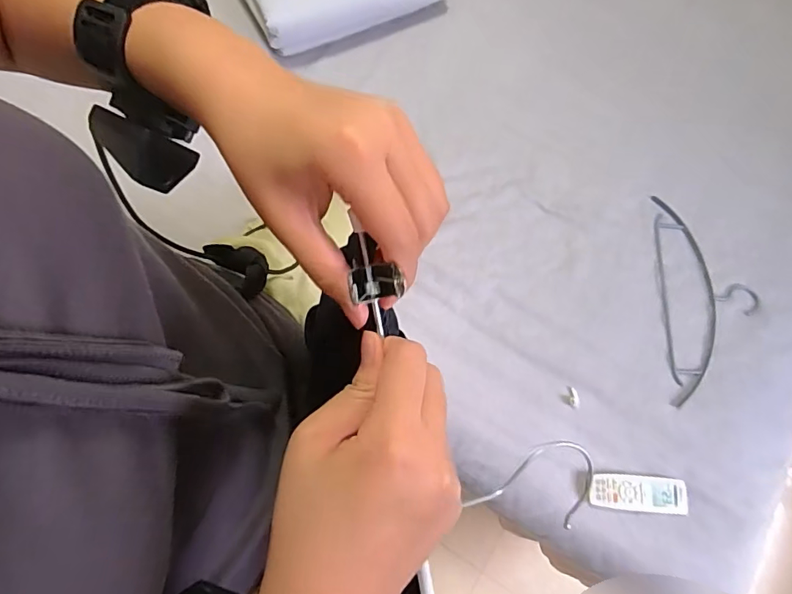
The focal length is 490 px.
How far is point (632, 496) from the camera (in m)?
0.76
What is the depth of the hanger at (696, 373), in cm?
88.4
